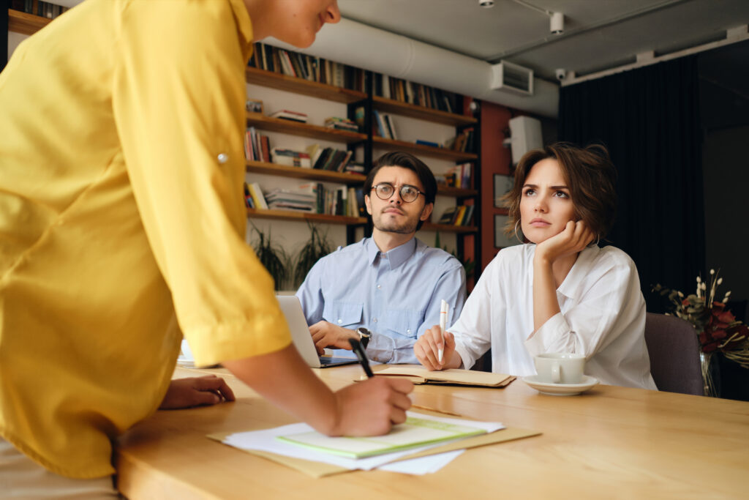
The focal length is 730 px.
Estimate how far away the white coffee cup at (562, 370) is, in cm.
137.5
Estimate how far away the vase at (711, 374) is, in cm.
280.0
